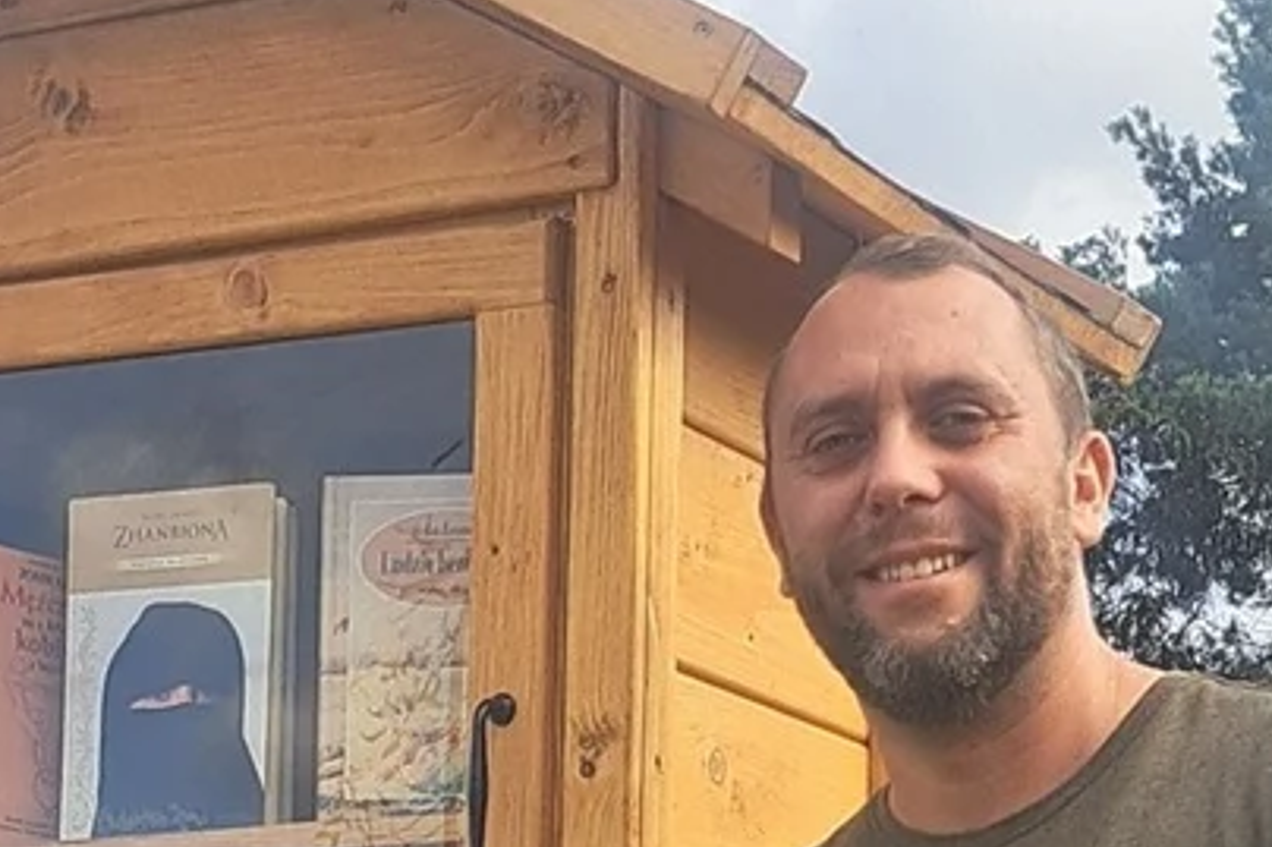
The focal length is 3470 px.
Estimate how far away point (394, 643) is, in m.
2.646
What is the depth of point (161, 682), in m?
2.766
